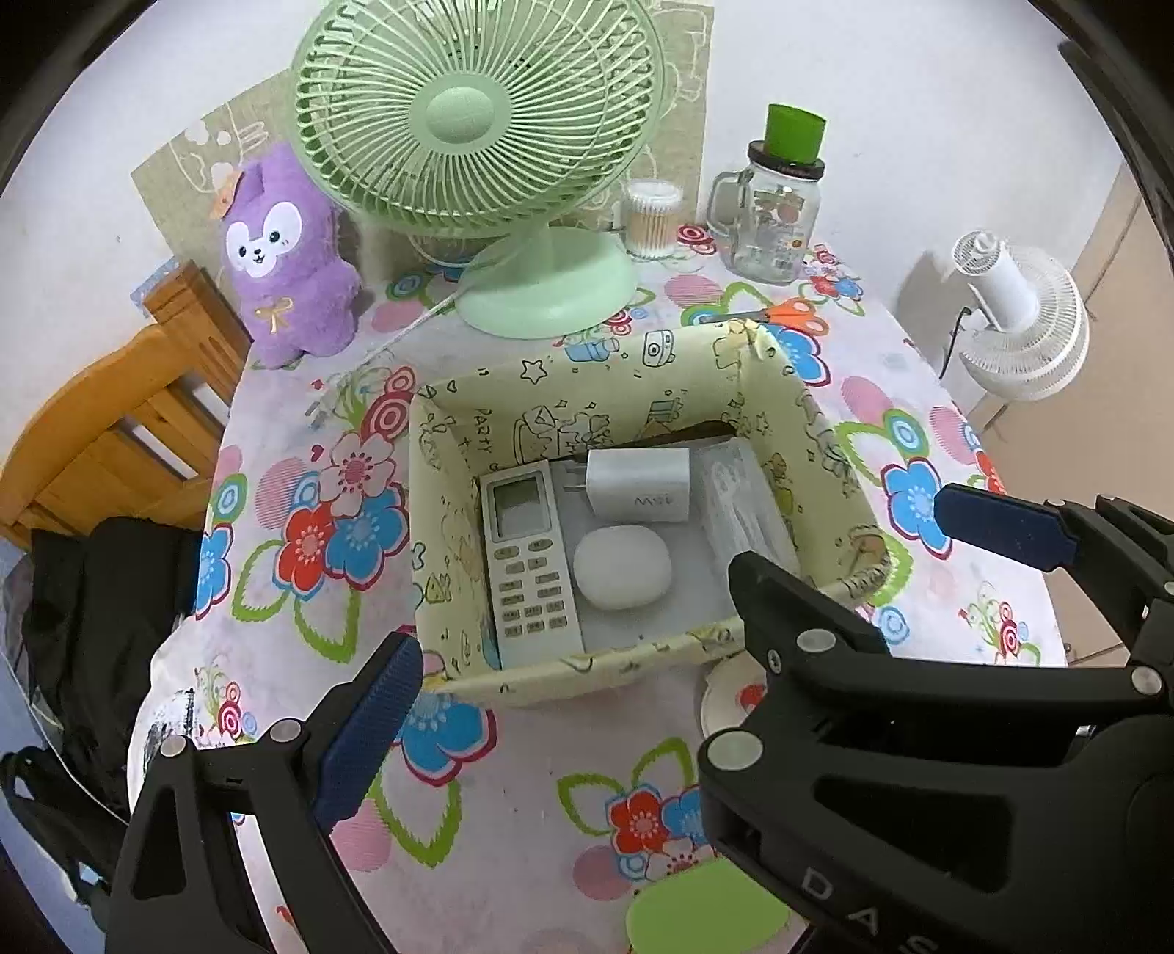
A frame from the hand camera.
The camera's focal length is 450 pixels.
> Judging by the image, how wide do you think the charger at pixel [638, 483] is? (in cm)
5.6cm
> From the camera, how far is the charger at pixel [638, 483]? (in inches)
9.4in
